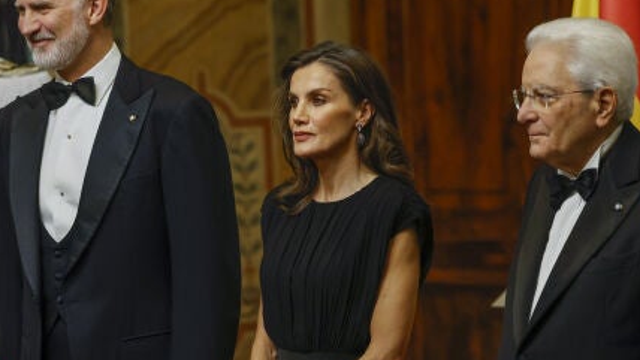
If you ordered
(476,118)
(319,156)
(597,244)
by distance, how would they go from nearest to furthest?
(597,244), (319,156), (476,118)

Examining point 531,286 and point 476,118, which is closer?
point 531,286

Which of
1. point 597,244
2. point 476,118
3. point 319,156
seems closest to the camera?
point 597,244

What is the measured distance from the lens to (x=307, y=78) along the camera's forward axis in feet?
19.7

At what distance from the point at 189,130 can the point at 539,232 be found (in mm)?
789

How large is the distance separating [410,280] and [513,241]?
5179 mm

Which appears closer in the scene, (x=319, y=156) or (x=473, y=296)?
(x=319, y=156)

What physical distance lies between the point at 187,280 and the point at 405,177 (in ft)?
1.92

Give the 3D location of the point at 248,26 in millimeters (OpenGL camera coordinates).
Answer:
(-280, 606, -11621)

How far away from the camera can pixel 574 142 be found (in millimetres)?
5162

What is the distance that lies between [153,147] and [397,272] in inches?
21.1

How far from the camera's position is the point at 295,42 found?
11.8 meters

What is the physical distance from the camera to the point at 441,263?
11317mm

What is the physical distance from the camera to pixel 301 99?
598 centimetres

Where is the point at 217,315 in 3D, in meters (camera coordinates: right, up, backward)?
(-0.20, -0.26, -5.73)

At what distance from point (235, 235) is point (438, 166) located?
5396mm

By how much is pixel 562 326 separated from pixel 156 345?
3.33 ft

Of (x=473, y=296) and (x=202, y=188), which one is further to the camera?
(x=473, y=296)

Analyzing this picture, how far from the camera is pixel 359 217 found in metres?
5.83

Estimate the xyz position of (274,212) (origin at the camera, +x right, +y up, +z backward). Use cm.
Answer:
(-9, -7, -613)

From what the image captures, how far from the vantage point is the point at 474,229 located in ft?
36.4

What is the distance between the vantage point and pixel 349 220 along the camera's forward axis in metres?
5.86

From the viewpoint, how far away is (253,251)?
11.6 meters
